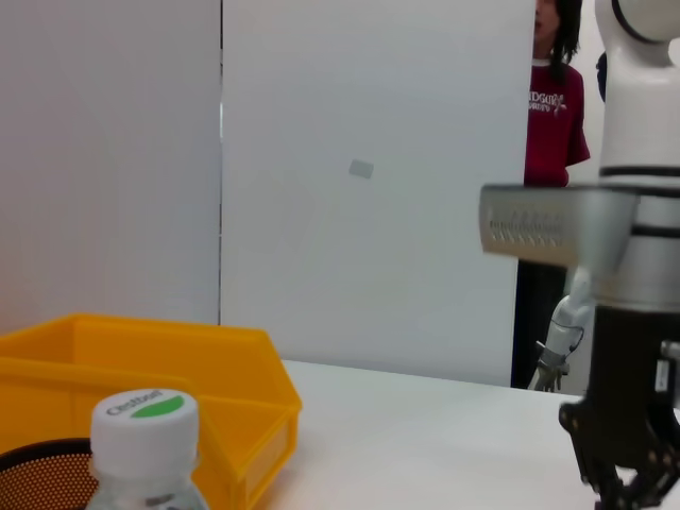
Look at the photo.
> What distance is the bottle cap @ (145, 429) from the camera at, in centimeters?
19.1 centimeters.
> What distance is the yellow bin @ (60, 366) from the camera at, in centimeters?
43.4 centimeters.
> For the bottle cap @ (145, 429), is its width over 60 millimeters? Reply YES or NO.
NO.
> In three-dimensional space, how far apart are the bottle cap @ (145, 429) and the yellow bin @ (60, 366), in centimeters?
27.4 centimeters.
